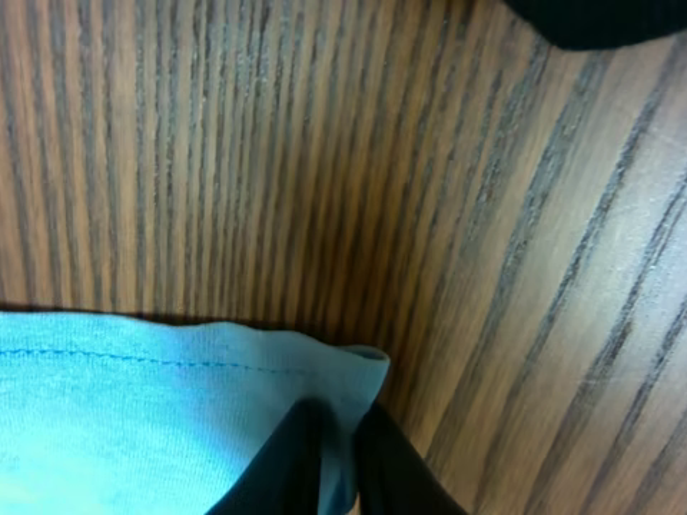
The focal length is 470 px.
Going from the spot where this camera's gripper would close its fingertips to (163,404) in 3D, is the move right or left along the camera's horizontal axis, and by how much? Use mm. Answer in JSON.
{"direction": "left", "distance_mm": 37}

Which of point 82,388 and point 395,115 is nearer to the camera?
point 395,115

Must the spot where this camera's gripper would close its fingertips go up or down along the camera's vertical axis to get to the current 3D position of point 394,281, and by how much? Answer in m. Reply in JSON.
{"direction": "up", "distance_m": 0.030}

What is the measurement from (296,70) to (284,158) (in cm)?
1.4

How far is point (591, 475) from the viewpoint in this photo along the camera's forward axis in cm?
9.5

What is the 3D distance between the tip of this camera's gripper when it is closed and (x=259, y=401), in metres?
0.016

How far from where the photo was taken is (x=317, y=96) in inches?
2.90

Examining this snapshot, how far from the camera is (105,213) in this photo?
0.277 feet

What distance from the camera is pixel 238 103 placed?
76mm

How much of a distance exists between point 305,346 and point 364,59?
52 millimetres

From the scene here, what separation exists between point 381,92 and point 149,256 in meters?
0.052

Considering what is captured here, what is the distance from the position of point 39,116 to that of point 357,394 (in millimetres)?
76

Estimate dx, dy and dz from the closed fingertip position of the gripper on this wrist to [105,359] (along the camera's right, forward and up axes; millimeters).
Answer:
(-48, 1, 13)

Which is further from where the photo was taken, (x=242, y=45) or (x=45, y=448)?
(x=45, y=448)

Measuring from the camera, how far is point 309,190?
0.259ft

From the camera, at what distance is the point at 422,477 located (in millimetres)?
63

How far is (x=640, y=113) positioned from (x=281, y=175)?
5.6 cm

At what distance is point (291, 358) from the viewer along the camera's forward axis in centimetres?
9.1

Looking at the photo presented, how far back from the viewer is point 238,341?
0.091 meters

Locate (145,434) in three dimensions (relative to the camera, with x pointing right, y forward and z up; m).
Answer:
(-0.044, 0.103, -0.040)

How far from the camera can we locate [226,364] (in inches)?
3.68

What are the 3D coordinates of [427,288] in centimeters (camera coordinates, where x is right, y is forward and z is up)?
(1.5, 8.3, -0.5)

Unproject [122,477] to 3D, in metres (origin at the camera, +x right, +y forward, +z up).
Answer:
(-0.053, 0.109, -0.053)

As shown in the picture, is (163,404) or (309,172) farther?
(163,404)

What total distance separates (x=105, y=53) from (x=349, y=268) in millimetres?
54
